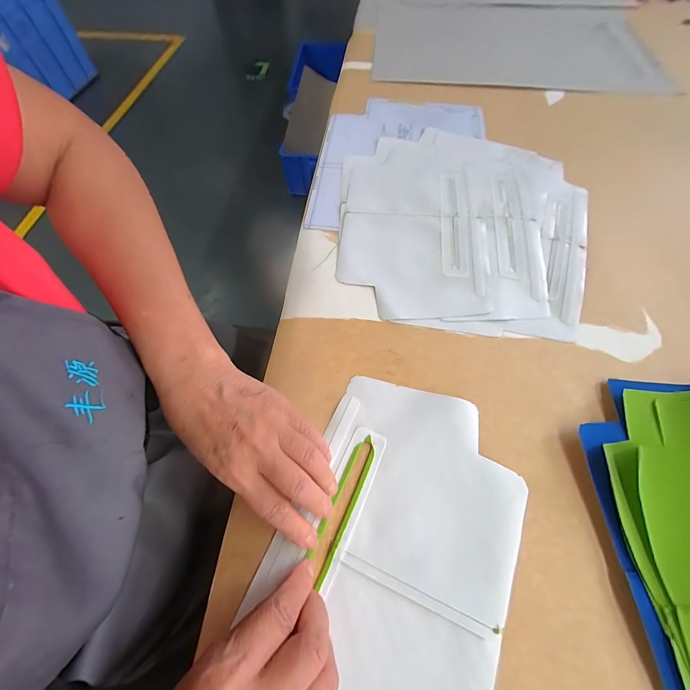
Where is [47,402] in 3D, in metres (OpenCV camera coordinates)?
(-0.158, 0.031, 0.175)

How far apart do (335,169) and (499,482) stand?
44.1 centimetres

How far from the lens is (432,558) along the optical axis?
0.250 m

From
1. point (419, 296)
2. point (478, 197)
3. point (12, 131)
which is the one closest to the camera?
point (12, 131)

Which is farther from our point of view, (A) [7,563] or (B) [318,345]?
(B) [318,345]

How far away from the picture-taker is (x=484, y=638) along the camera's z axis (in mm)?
227

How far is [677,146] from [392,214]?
1.942 ft

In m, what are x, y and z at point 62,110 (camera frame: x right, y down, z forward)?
(-0.211, -0.174, 0.246)

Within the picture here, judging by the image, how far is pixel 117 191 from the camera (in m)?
0.257

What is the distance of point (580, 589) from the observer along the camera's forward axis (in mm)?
242

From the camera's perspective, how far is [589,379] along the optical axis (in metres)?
0.321

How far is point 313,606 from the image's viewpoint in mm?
213

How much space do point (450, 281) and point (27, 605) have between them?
0.386 meters

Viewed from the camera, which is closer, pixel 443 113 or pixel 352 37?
pixel 443 113

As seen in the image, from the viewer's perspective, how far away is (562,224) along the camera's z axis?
16.16 inches

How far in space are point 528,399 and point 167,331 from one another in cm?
31.8

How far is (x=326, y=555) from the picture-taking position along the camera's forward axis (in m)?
0.254

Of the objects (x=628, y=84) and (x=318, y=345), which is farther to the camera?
(x=628, y=84)

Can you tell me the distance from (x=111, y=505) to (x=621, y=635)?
13.53 inches

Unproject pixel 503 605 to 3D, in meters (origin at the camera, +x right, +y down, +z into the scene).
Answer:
(0.113, 0.186, 0.236)

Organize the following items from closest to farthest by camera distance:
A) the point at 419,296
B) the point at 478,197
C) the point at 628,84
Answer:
1. the point at 419,296
2. the point at 478,197
3. the point at 628,84

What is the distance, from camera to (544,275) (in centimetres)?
37.8

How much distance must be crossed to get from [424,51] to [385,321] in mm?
876
